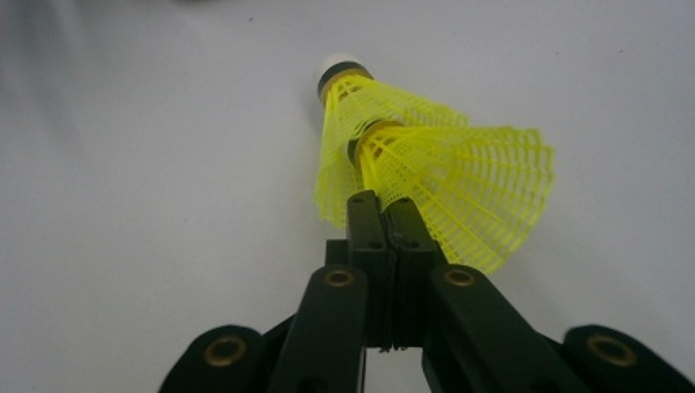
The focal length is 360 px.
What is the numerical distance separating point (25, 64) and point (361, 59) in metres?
0.185

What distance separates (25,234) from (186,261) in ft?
0.252

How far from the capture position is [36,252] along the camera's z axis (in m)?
0.158

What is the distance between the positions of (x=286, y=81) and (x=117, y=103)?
0.089 metres

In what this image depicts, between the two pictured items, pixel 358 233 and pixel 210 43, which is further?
pixel 210 43

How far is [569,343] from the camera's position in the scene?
0.058m

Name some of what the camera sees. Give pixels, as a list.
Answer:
- shuttlecocks (426, 172)

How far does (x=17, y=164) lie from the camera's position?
173mm

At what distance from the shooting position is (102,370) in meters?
0.140

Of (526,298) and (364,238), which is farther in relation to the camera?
(526,298)

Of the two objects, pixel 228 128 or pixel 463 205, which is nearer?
pixel 463 205

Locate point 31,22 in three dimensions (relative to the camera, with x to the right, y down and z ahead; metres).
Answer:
(-0.182, -0.102, 0.205)

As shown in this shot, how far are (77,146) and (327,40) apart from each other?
0.460 ft

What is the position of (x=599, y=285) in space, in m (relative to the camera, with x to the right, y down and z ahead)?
(0.106, 0.037, 0.148)

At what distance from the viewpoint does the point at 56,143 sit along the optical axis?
6.98 inches

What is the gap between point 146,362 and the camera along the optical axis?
5.56 inches

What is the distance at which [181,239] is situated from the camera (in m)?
0.159

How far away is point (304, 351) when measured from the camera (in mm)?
54
